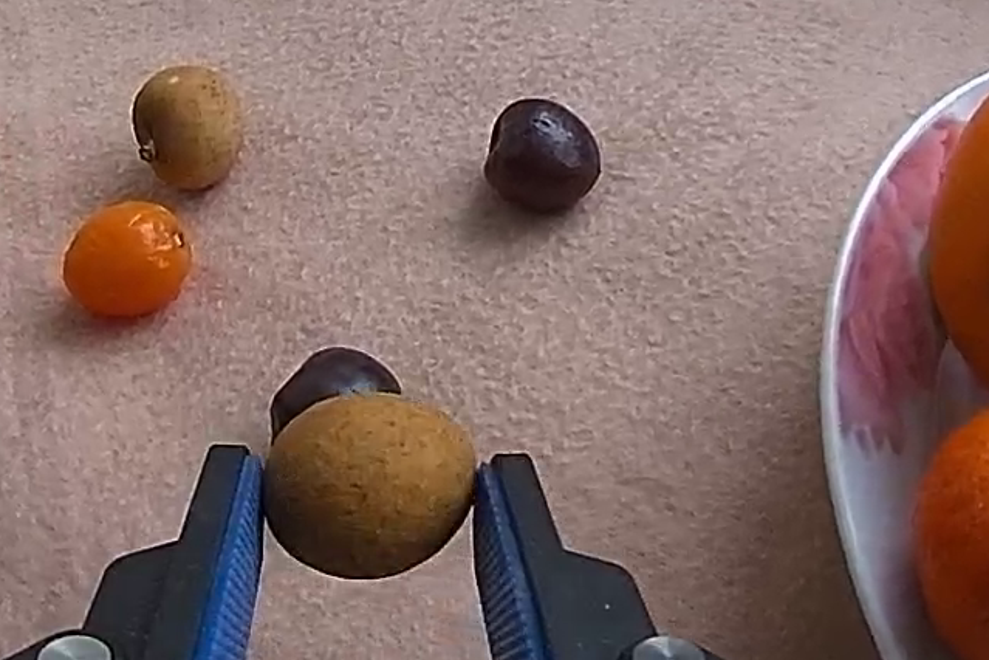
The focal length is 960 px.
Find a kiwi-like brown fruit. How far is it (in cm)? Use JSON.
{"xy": [364, 473], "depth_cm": 11.4}
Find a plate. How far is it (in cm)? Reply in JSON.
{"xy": [896, 360], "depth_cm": 14.0}
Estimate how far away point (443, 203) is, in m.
0.211
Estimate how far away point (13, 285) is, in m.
0.219
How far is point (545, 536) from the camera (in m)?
0.100
